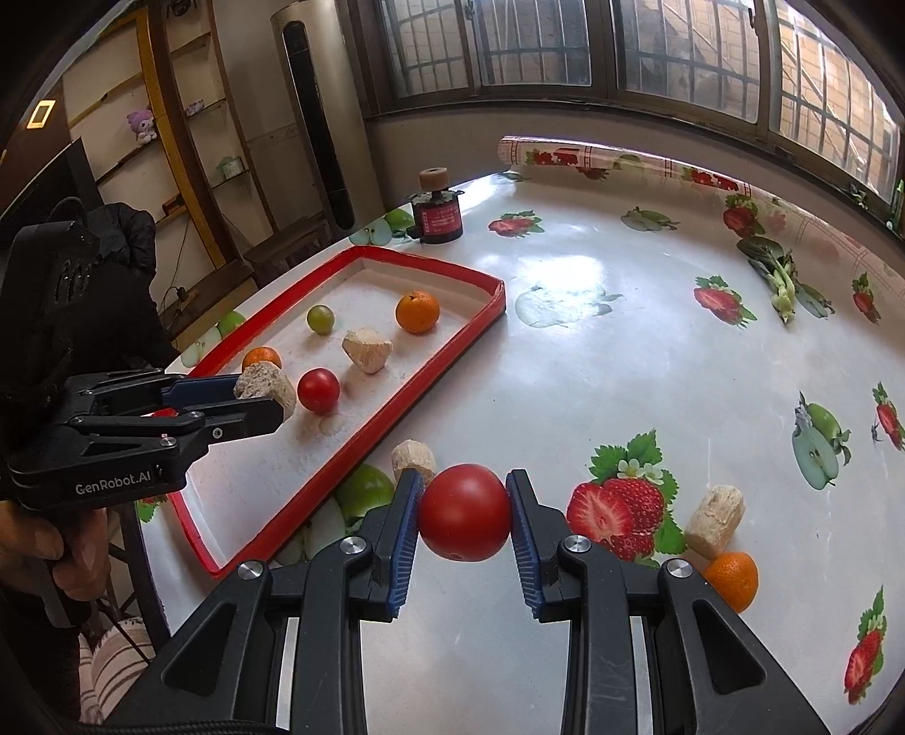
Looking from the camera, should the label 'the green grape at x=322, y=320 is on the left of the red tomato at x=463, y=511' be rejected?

no

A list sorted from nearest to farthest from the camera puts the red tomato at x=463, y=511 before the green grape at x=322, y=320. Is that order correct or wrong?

correct

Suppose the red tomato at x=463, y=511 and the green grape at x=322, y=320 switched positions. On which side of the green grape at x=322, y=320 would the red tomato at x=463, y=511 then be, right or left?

left

